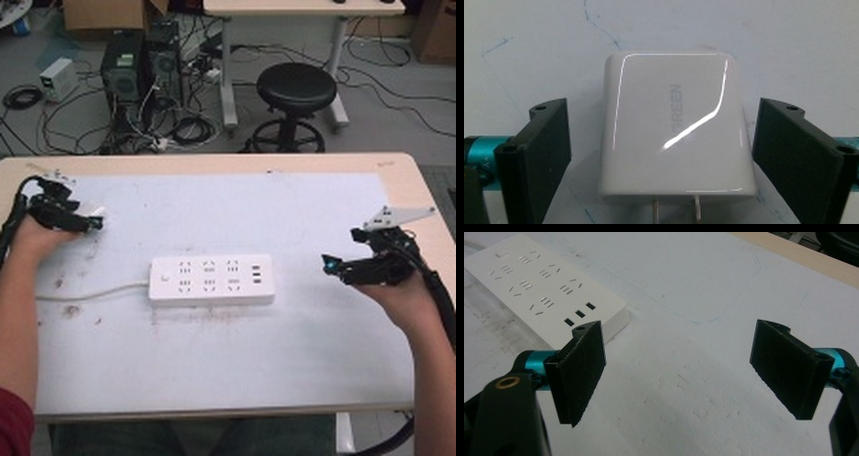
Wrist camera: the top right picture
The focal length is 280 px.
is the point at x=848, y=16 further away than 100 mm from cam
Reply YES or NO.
YES

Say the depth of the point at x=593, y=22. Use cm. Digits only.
13.2

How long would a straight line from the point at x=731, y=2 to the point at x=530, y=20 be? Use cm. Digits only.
10.1

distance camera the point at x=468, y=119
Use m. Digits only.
0.105

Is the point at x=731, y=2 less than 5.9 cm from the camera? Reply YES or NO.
NO

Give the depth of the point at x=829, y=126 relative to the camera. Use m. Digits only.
0.119

